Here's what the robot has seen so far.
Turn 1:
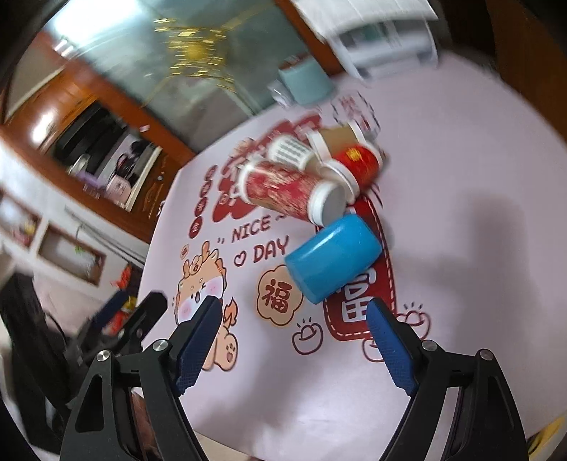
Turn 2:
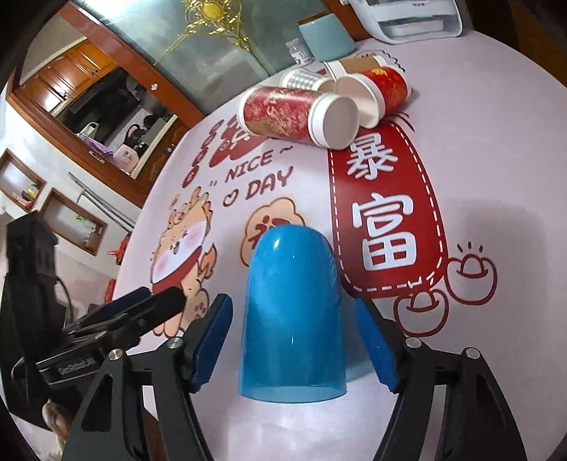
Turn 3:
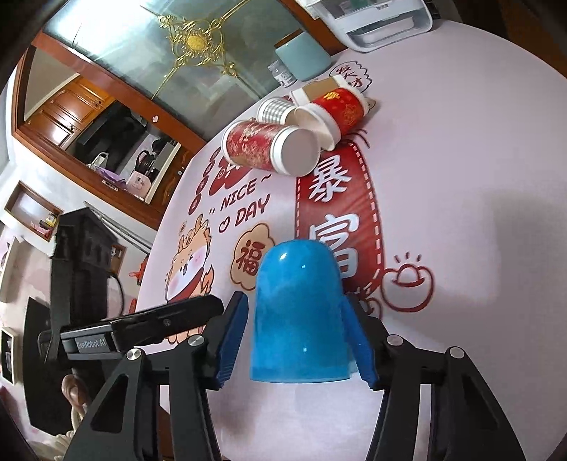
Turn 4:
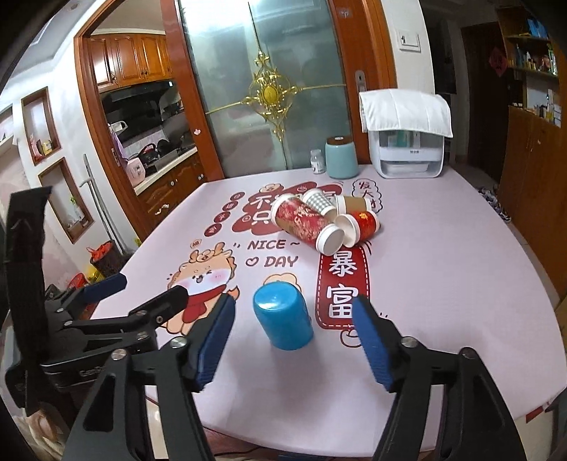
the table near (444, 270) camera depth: 14 inches
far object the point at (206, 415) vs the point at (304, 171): the point at (304, 171)
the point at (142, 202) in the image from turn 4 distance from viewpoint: 56 inches
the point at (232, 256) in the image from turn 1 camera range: 16 inches
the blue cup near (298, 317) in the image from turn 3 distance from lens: 5 inches
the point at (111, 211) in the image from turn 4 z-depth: 52 inches
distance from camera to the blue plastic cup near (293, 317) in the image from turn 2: 4 inches
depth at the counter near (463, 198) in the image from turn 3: 5 inches
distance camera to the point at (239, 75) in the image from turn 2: 25 inches
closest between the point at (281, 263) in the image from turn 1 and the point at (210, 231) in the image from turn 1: the point at (281, 263) in the image from turn 1
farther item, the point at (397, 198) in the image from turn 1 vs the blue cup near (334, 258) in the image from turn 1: the point at (397, 198) in the image from turn 1
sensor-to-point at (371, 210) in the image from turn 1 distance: 12 inches
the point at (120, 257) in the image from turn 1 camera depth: 55 inches
